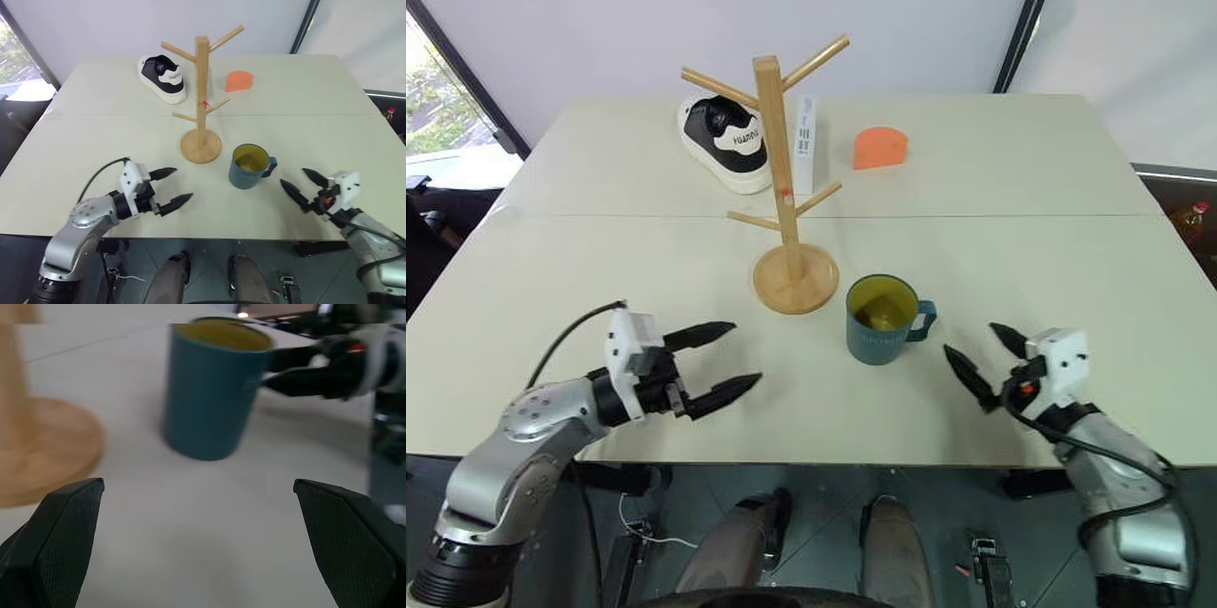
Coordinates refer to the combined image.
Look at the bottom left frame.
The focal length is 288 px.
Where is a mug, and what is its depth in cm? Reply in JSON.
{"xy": [206, 393], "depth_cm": 20.2}
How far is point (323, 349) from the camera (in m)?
0.29
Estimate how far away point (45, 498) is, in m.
0.08
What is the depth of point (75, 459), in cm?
20.9
